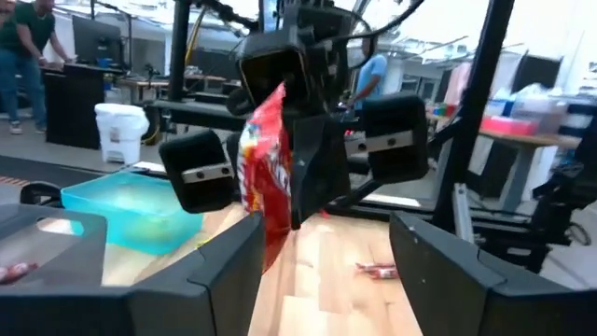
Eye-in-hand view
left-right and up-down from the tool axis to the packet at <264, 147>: 2.4 centimeters left, 2.5 centimeters up
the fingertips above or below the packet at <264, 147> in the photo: below
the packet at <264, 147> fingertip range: 3.7 centimeters
